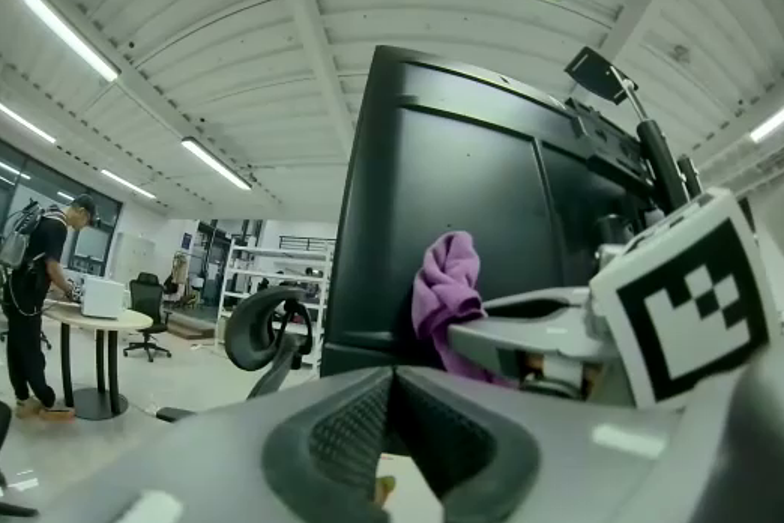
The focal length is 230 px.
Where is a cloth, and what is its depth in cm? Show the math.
Position in the image: (445, 284)
Edge pixels: (411, 328), (482, 308)
Span in pixels = √((482 − 411)² + (328 − 308)²) = 74 px
Actual span ≈ 5.5 cm
Distance = focal length × actual span / span in pixels = 230 × 5.5 / 74 = 17.1 cm
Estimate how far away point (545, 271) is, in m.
0.26
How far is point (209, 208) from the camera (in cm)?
379.7
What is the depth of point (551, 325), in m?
0.10
